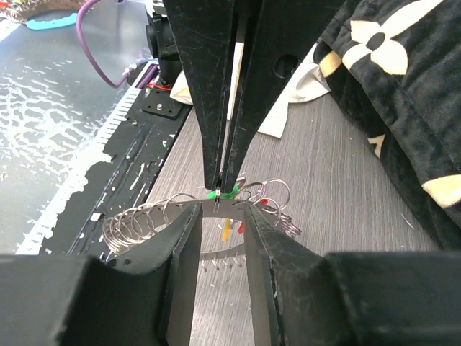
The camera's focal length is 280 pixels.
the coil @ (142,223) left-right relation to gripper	left
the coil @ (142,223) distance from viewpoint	0.183 meters
